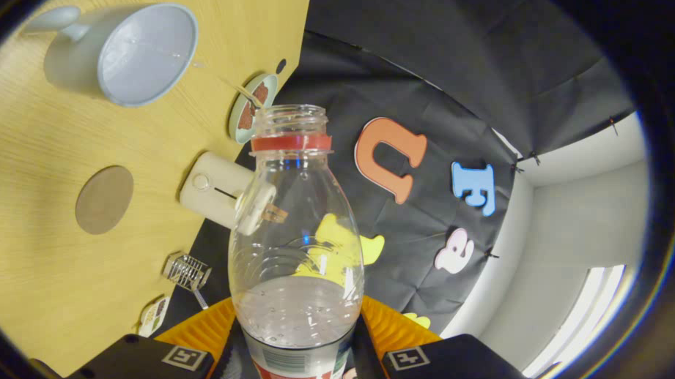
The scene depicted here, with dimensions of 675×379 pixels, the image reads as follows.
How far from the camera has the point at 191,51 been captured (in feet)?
0.420

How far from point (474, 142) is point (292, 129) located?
1347mm

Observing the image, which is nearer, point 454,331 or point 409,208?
point 409,208

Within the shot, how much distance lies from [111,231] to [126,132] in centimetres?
18.3

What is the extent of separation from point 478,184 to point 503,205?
0.321 metres

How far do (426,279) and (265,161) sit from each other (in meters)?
1.186

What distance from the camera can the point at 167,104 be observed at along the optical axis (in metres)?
0.259

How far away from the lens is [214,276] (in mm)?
706

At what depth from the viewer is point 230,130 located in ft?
1.609

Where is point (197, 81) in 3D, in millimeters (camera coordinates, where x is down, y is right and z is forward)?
(-200, -209, 293)

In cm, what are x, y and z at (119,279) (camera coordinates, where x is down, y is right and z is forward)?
(19.5, -40.3, 28.1)

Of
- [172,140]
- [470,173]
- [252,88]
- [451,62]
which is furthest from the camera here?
[470,173]

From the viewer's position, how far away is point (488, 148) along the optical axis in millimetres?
1197

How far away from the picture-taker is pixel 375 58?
93.2 cm

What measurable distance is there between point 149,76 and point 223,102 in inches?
13.25

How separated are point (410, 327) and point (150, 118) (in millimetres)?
372

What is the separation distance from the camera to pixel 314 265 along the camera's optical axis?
0.286 ft

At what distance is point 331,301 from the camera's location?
88mm

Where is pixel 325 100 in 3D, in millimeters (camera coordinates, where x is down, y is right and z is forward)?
(-388, -37, 859)

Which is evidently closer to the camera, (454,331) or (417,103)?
(417,103)

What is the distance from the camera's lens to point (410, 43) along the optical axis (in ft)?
2.623

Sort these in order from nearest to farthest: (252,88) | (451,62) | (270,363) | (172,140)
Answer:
(270,363), (172,140), (252,88), (451,62)

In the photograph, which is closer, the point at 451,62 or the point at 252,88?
the point at 252,88
